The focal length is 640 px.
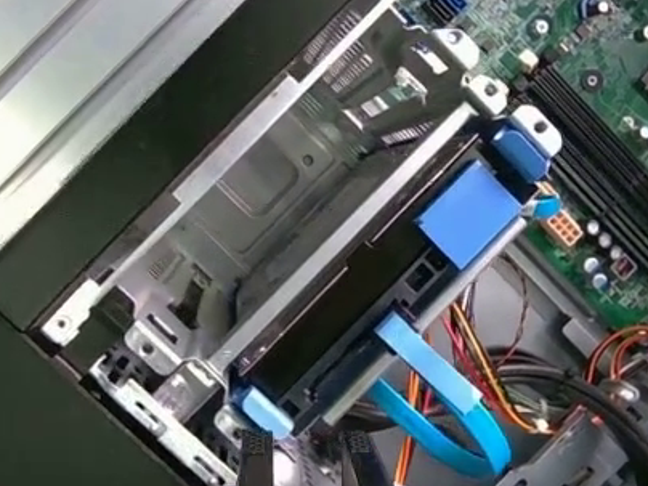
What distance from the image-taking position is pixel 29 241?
0.16m

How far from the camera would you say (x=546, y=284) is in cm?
35.5

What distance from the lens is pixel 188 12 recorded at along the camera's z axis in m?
0.32

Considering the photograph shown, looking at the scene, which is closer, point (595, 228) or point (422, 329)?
point (422, 329)

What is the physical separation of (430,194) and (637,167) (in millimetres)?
201

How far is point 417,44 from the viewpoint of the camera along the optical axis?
19.0cm

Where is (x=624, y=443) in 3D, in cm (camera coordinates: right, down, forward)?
(13.3, 8.9, 29.4)

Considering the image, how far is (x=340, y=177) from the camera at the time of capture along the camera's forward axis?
0.34 metres

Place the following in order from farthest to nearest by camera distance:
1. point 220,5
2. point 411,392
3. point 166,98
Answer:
point 220,5 > point 411,392 > point 166,98

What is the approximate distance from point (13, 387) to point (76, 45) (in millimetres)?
217

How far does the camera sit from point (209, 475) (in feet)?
0.57

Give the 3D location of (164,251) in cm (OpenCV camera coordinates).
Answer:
(-7.3, 0.4, 28.5)

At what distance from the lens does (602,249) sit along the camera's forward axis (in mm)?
343

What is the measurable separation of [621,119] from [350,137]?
0.14 meters

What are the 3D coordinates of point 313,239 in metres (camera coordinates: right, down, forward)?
(-0.004, -0.001, 0.218)

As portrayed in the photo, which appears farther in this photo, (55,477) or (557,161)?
(557,161)

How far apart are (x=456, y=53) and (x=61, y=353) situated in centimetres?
13.7

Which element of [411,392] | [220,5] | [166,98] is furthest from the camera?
[220,5]

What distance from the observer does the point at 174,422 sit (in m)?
0.17

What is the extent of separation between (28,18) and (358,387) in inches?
10.12

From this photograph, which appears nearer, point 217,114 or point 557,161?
point 217,114

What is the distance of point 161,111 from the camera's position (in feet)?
0.52

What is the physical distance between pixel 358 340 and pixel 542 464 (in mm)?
164
